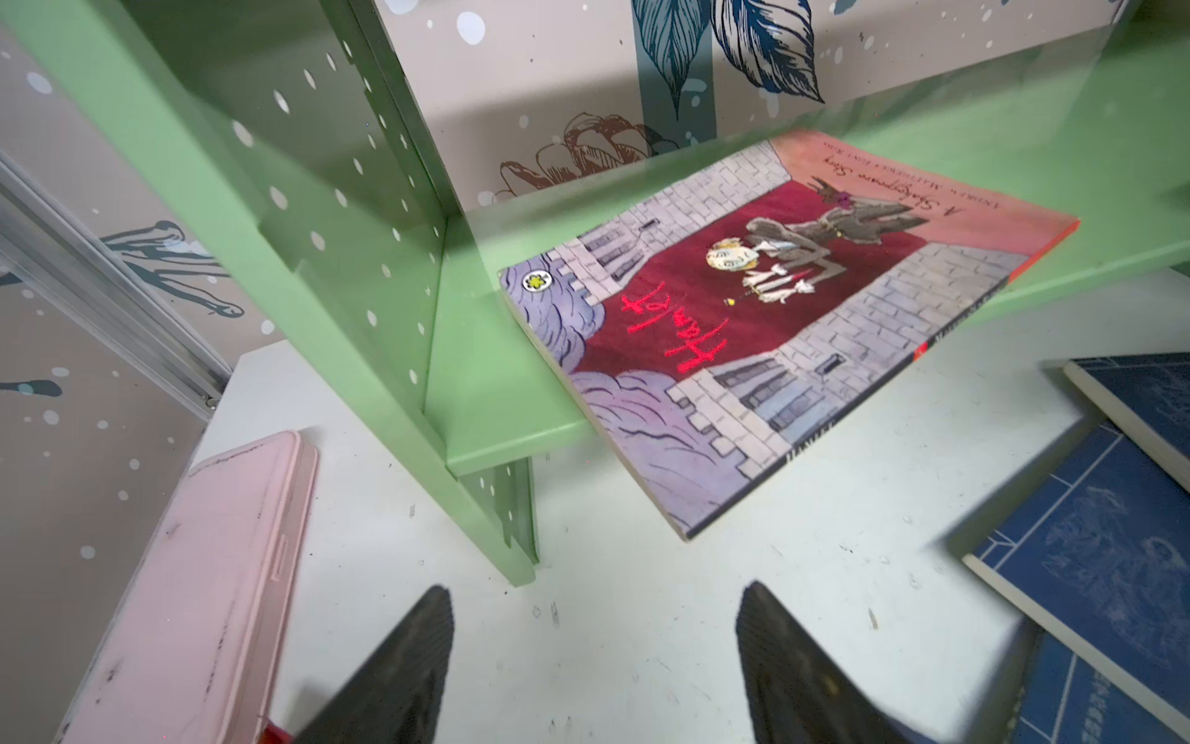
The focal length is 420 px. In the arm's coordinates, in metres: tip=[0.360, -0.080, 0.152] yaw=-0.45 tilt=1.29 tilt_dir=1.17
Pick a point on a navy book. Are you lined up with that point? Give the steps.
Navy book: pixel (1076, 708)
Spot straight below the gripper: (651, 719)
Error right in the picture ≈ 0.163 m
Error up in the picture ≈ -0.004 m
Picture right, in the arm's axes = (cos(yaw), sin(yaw)) = (cos(-0.45), sin(-0.45)) = (0.900, -0.435)
Picture up, in the arm's axes = (-sin(yaw), cos(yaw)) = (0.435, 0.900)
Move = error right * picture right + error up * picture up = 0.163 * (0.900, -0.435) + (-0.004) * (0.435, 0.900) = (0.145, -0.075) m
Target = tip + move = (0.360, -0.080) + (0.145, -0.075) = (0.505, -0.155) m
Distance to move = sqrt(0.145^2 + (-0.075)^2) = 0.163 m
Lined up (within 0.02 m)? 0.163 >= 0.02, so no
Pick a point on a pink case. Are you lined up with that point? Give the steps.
Pink case: pixel (180, 680)
Spot straight below the gripper: (651, 719)
Error right in the picture ≈ -0.237 m
Error up in the picture ≈ 0.018 m
Picture right, in the arm's axes = (cos(yaw), sin(yaw)) = (cos(-0.45), sin(-0.45)) = (0.900, -0.435)
Picture up, in the arm's axes = (-sin(yaw), cos(yaw)) = (0.435, 0.900)
Move = error right * picture right + error up * picture up = -0.237 * (0.900, -0.435) + 0.018 * (0.435, 0.900) = (-0.205, 0.119) m
Target = tip + move = (0.360, -0.080) + (-0.205, 0.119) = (0.155, 0.039) m
Distance to move = sqrt((-0.205)^2 + 0.119^2) = 0.237 m
Lined up (within 0.02 m)? 0.237 >= 0.02, so no
